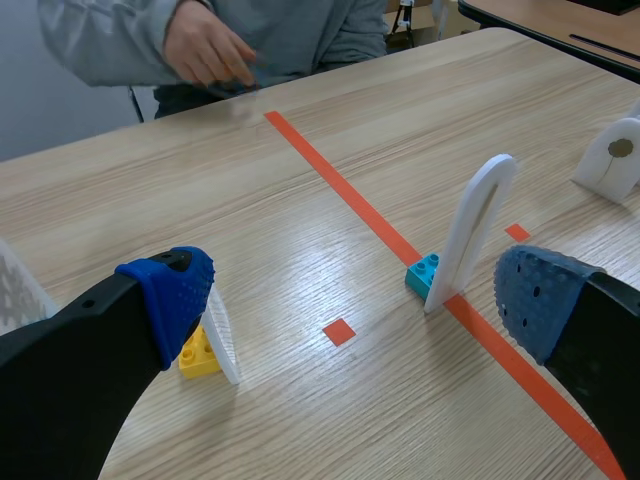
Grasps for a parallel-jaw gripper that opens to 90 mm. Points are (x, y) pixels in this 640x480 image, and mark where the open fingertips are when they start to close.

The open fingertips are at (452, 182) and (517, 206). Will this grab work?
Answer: Yes

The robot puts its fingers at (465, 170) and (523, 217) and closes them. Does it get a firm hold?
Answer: Yes

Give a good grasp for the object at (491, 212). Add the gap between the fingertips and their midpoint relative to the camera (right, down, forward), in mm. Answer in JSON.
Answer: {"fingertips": [[463, 181], [505, 209]], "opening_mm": 33, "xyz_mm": [104, -35, 255]}

